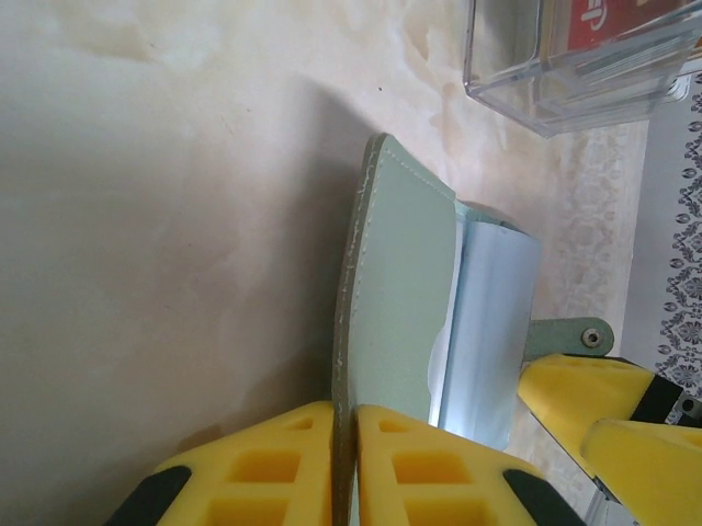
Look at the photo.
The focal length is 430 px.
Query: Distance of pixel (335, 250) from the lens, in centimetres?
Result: Depth: 10.4 cm.
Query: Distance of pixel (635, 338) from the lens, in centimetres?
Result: Depth: 59.8 cm.
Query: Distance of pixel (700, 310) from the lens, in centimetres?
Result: Depth: 55.4 cm.
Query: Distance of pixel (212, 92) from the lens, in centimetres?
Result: Depth: 7.5 cm.
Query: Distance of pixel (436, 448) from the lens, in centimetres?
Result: Depth: 7.1 cm.
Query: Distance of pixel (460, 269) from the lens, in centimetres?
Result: Depth: 14.9 cm.
